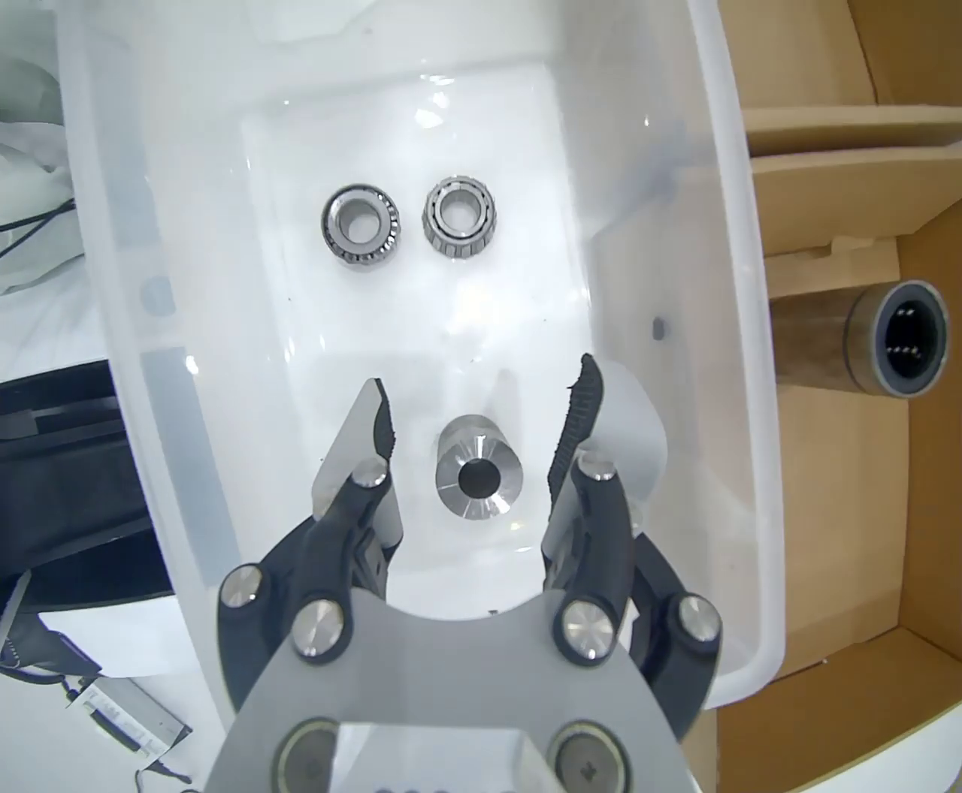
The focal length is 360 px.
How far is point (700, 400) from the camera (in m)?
0.131
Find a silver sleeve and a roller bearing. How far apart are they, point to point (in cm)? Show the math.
Silver sleeve: at (479, 477), depth ≈ 15.2 cm
Roller bearing: at (361, 225), depth ≈ 18.5 cm
Difference across the image ≈ 13.5 cm
Depth difference = 18.5 − 15.2 = 3.3 cm
Distance = √(difference across the image² + depth difference²) = √(13.5² + 3.3²) = 13.9 cm
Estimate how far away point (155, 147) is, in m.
0.179
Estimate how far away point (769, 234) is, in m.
0.169
